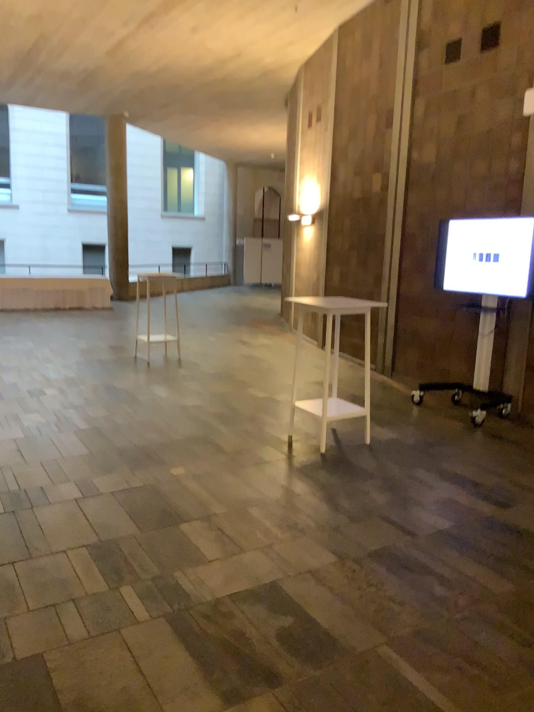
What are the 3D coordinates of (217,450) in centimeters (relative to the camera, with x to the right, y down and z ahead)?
(-38, 78, 449)

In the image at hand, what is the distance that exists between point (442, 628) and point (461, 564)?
56 cm

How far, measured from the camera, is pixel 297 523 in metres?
3.38

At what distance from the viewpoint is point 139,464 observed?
416cm

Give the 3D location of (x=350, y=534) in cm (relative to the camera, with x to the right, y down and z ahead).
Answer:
(47, 103, 326)

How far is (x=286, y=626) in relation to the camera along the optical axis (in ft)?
8.07

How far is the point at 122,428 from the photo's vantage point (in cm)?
489

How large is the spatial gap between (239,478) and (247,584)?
4.17 feet

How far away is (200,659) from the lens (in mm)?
2248

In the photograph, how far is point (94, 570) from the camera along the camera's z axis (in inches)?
111

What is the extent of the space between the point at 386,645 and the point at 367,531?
0.95 metres

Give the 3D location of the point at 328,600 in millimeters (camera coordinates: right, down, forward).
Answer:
(281, 1138, 2643)

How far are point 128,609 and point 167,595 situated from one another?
18cm

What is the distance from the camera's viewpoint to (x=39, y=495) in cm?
360

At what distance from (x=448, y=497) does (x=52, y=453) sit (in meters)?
2.78

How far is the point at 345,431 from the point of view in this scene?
15.8ft

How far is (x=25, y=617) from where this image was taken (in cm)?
247
